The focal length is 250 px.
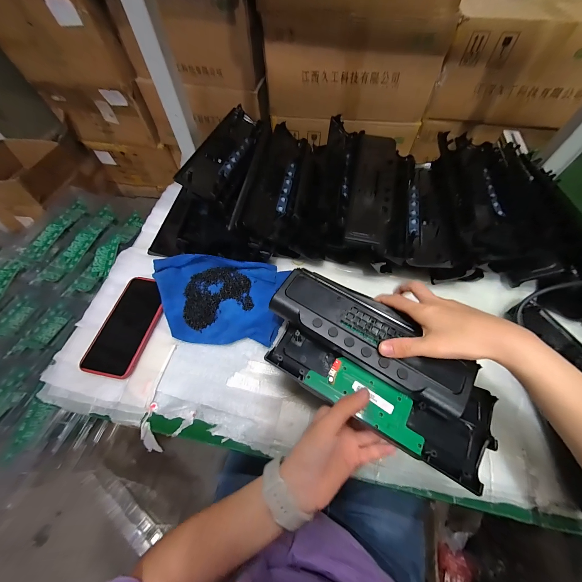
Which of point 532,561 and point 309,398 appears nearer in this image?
point 309,398

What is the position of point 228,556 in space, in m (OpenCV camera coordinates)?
(-0.062, 0.264, 0.251)

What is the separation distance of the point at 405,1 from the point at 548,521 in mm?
1095

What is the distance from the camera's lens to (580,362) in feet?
1.20

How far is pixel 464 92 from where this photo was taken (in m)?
0.82

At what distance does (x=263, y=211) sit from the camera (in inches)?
16.19

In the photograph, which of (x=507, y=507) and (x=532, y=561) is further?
(x=532, y=561)

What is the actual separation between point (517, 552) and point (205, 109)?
189.5 cm

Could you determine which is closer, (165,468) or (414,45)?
(414,45)

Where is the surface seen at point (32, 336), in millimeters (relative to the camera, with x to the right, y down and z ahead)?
(-571, 101, 557)

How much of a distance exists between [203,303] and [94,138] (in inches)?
63.11

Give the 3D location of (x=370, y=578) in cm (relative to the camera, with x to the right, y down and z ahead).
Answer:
(10.4, 37.5, 32.9)

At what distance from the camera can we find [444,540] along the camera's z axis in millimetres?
672

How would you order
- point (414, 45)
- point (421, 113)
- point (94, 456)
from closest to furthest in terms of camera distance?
point (94, 456) → point (414, 45) → point (421, 113)

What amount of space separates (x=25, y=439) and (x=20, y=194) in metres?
1.07

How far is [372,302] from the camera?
1.154 ft

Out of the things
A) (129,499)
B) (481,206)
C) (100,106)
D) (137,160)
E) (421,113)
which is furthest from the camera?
(137,160)

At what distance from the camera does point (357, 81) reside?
0.83 m

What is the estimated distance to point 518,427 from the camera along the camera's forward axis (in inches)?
12.97

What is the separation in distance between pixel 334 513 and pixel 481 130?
125.5 centimetres

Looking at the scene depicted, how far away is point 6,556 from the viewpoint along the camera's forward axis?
82.3cm

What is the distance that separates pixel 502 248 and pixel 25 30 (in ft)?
5.82

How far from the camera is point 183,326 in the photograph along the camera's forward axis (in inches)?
15.76
